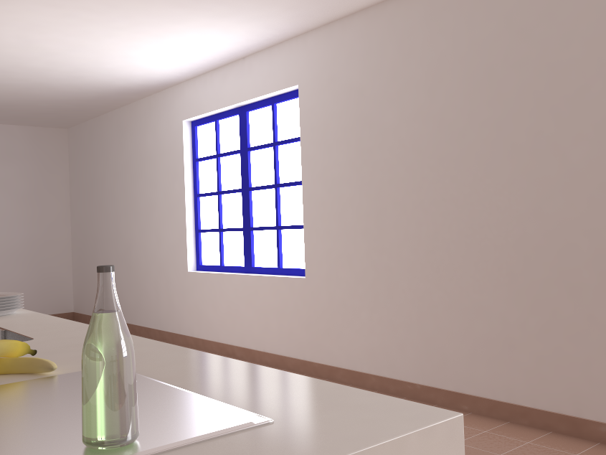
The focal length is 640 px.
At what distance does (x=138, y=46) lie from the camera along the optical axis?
4.78 m

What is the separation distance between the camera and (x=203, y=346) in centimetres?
581

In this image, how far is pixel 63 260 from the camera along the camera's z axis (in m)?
8.23

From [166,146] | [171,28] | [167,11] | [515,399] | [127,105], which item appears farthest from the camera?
[127,105]

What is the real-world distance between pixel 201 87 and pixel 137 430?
205 inches

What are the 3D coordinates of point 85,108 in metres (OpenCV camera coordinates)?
(-2.40, -1.32, 7.00)

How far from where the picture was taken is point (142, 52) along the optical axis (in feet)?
16.2

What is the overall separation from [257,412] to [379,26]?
11.6 feet

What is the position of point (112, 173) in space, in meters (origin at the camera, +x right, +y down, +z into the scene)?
(-2.19, -0.62, 7.27)

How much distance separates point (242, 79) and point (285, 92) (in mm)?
497

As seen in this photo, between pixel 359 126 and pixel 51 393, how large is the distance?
3376 mm

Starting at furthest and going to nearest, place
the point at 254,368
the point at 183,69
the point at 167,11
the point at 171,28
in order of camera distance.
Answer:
1. the point at 183,69
2. the point at 171,28
3. the point at 167,11
4. the point at 254,368

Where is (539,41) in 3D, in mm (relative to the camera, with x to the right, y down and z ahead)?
(1205, -948, 3244)

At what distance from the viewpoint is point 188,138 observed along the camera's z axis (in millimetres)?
6047

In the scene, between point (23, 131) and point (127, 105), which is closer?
point (127, 105)

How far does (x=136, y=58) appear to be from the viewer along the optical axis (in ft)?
16.8

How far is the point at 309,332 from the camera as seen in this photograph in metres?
4.68

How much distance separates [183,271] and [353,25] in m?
2.94

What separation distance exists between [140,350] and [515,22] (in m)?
2.74

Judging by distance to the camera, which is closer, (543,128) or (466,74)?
(543,128)

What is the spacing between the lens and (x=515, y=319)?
134 inches

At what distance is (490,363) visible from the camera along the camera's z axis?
352cm
